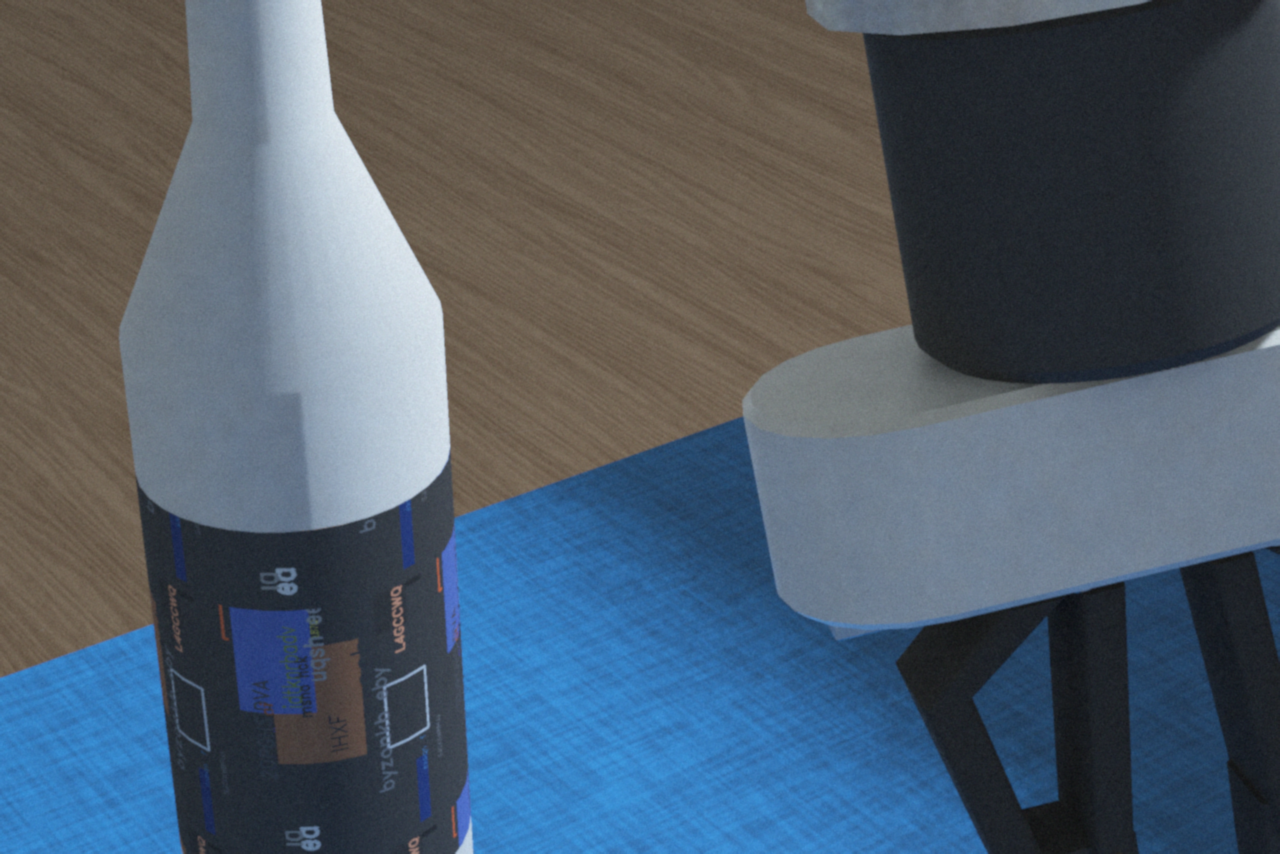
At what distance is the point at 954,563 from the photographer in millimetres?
427

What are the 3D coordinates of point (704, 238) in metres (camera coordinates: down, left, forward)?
(-0.197, -0.067, 2.727)

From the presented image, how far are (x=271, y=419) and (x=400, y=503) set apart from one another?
0.04 m

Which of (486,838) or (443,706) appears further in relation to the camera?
(486,838)

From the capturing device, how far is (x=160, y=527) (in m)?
0.62

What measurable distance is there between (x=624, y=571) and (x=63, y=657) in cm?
18.5

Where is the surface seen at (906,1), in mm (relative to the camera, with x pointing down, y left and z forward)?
(-65, -41, 398)

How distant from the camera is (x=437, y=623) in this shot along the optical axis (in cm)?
63.7

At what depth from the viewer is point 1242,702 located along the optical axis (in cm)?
46.0

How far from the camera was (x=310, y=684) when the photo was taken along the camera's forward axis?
2.037 feet

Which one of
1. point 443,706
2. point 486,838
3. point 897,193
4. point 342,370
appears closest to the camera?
point 897,193

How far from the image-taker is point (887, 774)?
768 millimetres

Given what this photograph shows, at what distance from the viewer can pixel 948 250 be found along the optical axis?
1.383 ft

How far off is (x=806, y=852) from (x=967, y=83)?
37.2 centimetres

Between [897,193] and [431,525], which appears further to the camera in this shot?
[431,525]

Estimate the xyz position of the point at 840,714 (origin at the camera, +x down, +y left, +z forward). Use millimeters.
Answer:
(88, -61, 796)

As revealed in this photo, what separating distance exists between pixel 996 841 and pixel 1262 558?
1.445ft

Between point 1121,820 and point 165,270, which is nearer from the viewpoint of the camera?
point 1121,820

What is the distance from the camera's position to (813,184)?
2851 millimetres

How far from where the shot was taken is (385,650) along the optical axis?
62.5 centimetres

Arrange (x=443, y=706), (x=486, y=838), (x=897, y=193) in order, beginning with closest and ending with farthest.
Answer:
(x=897, y=193), (x=443, y=706), (x=486, y=838)

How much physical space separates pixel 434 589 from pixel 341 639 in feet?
0.09

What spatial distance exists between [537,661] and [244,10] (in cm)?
31.1
